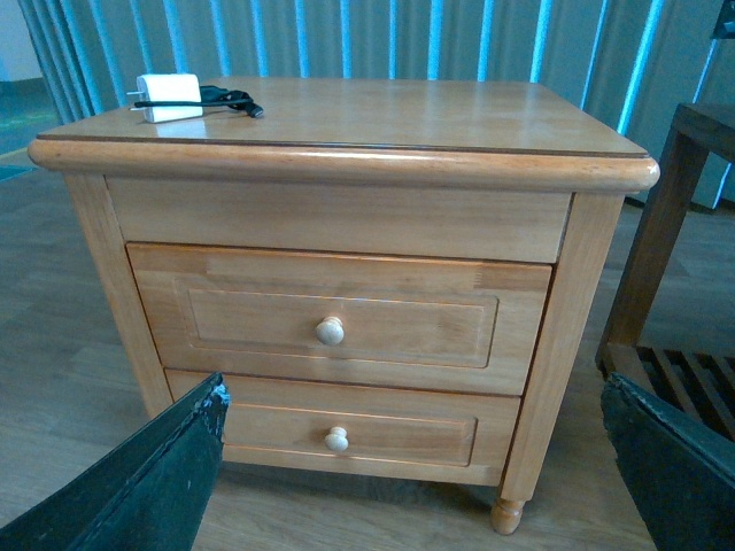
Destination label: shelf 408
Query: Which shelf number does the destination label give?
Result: The destination label gives shelf 408.
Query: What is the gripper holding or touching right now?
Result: The gripper isn't holding or touching anything.
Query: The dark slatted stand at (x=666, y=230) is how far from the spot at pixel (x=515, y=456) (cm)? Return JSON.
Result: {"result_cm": 47.8}
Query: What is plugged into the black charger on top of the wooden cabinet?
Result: The charger is white, not black.
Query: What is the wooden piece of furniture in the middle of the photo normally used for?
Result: Storing things
